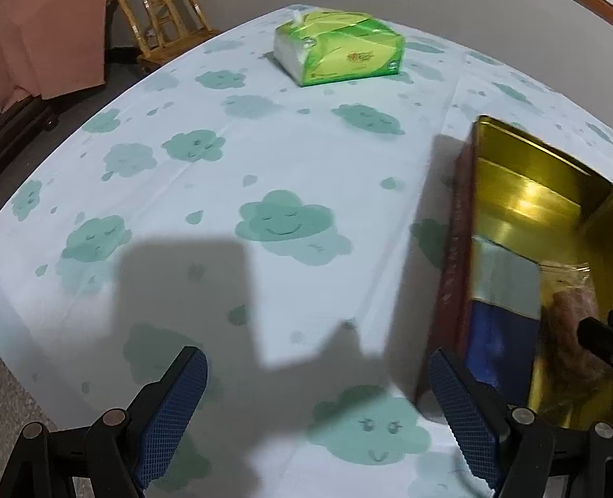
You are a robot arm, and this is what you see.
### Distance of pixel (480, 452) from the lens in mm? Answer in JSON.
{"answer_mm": 63}

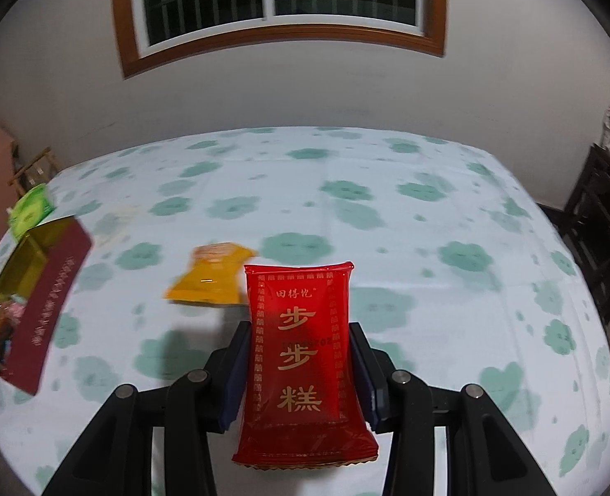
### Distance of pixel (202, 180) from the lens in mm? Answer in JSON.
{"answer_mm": 353}

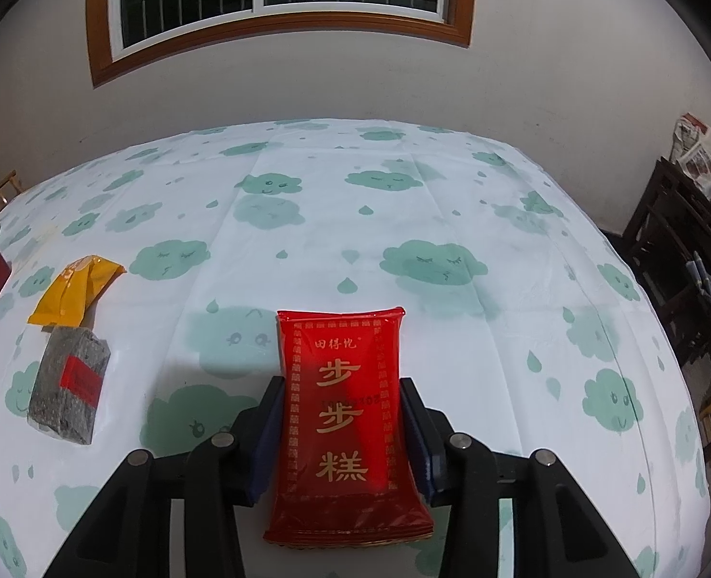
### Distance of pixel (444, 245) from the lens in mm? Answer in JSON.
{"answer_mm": 205}

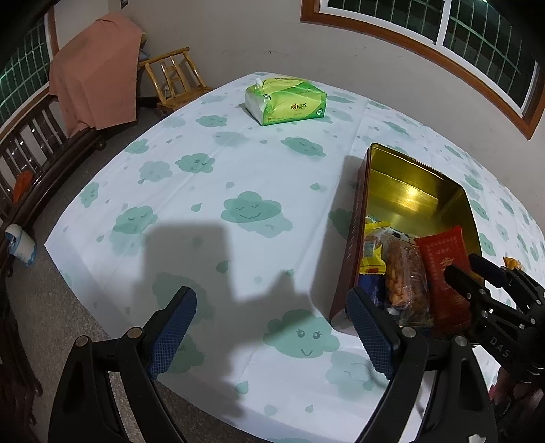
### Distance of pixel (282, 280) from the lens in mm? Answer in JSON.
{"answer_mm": 195}

